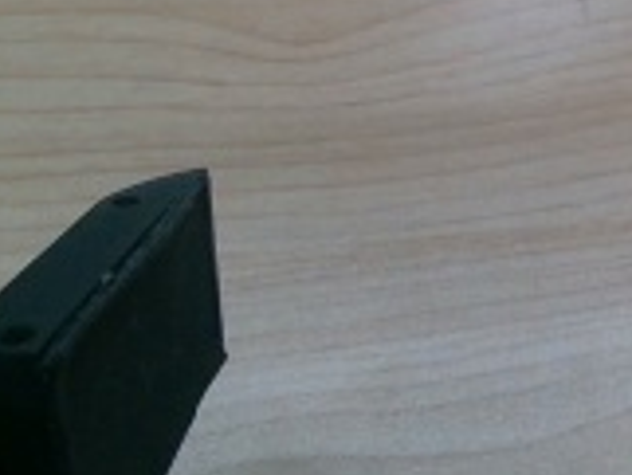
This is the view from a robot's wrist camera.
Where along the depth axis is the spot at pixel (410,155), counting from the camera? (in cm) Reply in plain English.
It's roughly 15.9 centimetres from the lens.
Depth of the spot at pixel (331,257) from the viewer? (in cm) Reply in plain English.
Approximately 15.0 centimetres.
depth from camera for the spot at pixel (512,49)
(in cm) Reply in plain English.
Somewhere near 17.0 centimetres.
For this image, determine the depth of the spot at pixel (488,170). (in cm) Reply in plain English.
The camera is 15.5 centimetres from the spot at pixel (488,170).
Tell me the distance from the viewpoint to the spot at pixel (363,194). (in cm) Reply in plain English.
It's roughly 15.5 centimetres from the lens.
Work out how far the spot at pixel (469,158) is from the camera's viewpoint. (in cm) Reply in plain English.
Maybe 15.7 centimetres.
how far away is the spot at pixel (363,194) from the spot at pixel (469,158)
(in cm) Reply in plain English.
I'd say 2.1 centimetres.
